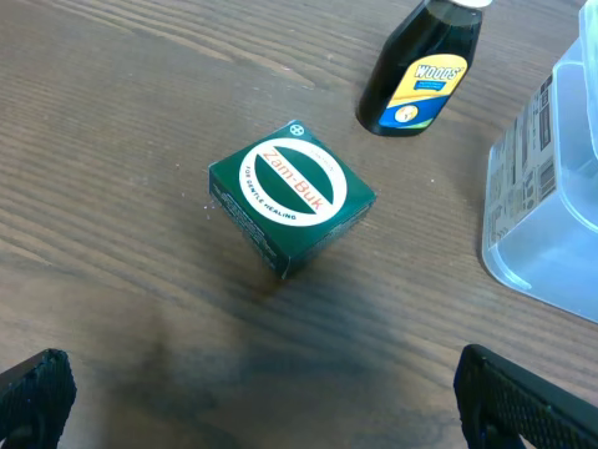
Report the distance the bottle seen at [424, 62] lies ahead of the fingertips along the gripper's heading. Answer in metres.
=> Approximately 0.168 m
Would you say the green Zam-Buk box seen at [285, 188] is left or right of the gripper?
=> Right
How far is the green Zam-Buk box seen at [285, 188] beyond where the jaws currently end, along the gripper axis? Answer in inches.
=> Approximately 4.8 in
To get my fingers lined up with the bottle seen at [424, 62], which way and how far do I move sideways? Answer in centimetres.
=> Right by 9.4 cm
